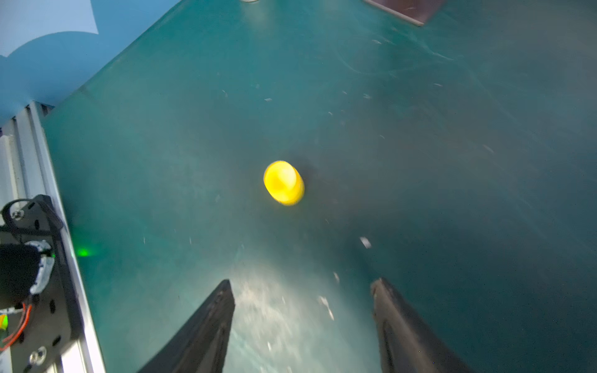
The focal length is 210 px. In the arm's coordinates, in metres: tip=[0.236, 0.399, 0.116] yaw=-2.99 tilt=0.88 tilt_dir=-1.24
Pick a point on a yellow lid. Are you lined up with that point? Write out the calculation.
Yellow lid: pixel (283, 182)
Going straight down, the gripper lands at: (323, 283)
Error right in the image: about -0.028 m
Error up in the image: about 0.076 m
Image right, in the arm's axes = (cos(yaw), sin(yaw)) = (cos(-2.99), sin(-2.99)) = (-0.989, -0.151)
Image up, in the arm's axes = (-sin(yaw), cos(yaw)) = (0.151, -0.989)
Move = error right * image right + error up * image up = -0.028 * (-0.989, -0.151) + 0.076 * (0.151, -0.989) = (0.039, -0.071) m
Goal = tip + move = (0.236, 0.399) + (0.039, -0.071) = (0.275, 0.328) m
Length of the move = sqrt(0.039^2 + (-0.071)^2) = 0.081 m
Lined up (within 0.02 m)? 0.081 >= 0.02, so no
